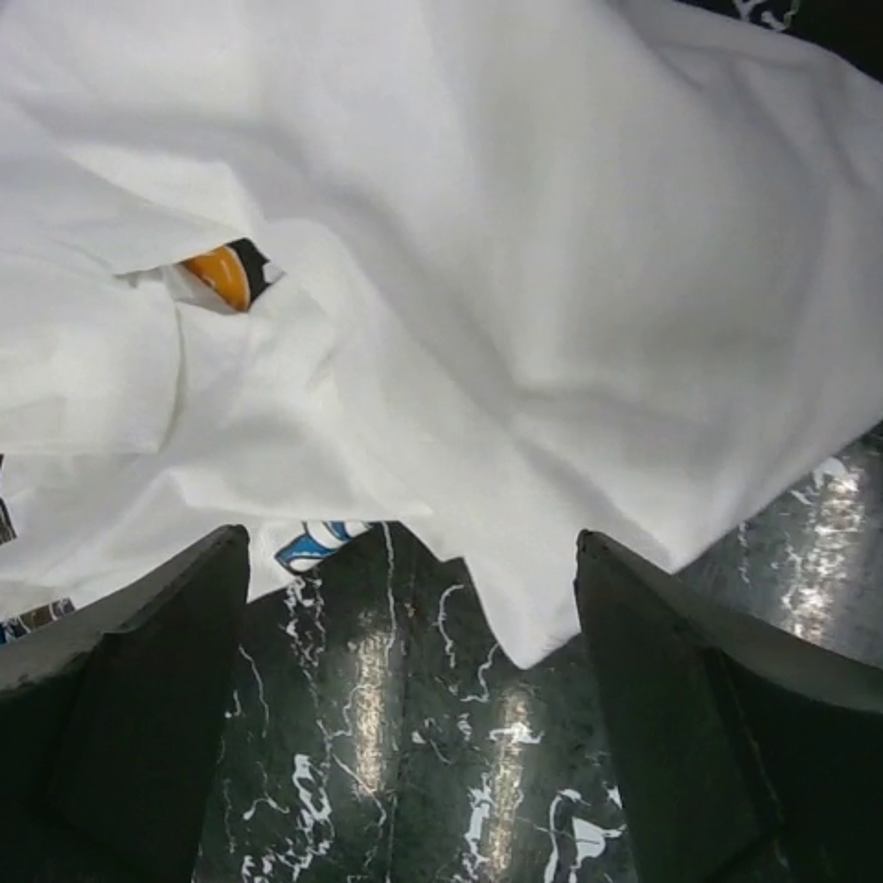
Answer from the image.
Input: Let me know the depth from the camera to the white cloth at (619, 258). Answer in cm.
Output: 16.0 cm.
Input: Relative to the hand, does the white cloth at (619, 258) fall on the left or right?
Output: Right.
